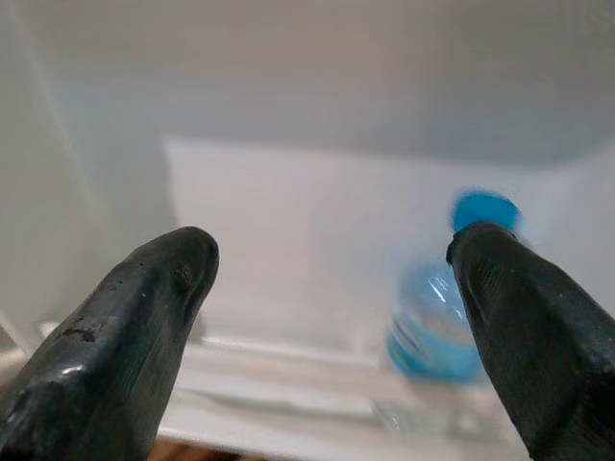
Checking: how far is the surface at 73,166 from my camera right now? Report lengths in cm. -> 26.5cm
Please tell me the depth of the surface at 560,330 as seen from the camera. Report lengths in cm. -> 6.1cm
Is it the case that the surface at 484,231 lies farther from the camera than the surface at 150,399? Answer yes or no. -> Yes
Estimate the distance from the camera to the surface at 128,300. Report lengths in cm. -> 6.4cm
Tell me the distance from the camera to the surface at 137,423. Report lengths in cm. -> 6.4cm
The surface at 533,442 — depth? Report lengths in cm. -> 6.7cm
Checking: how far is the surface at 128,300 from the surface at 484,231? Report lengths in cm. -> 7.8cm
